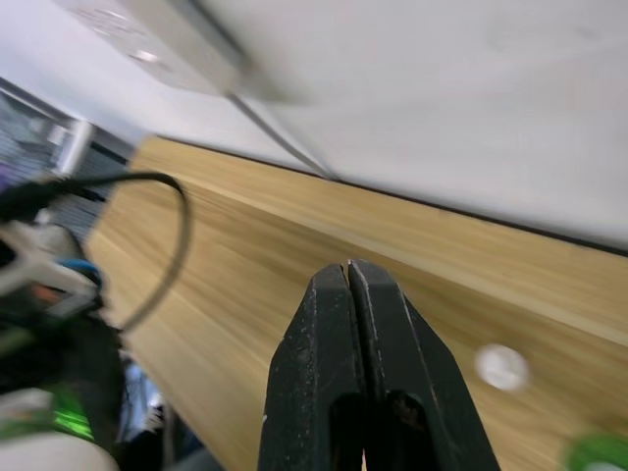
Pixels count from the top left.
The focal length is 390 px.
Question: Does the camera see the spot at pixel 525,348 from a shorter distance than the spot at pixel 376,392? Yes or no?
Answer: no

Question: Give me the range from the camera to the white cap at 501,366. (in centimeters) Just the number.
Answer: 24.3

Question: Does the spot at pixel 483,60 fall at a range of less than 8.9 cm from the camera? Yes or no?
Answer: no

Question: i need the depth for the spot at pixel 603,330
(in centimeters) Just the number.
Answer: 22.8

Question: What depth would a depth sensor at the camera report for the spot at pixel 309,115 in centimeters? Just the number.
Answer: 31.8

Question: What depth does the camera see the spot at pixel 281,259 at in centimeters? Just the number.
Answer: 38.9

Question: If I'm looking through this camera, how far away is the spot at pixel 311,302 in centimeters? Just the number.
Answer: 7.5

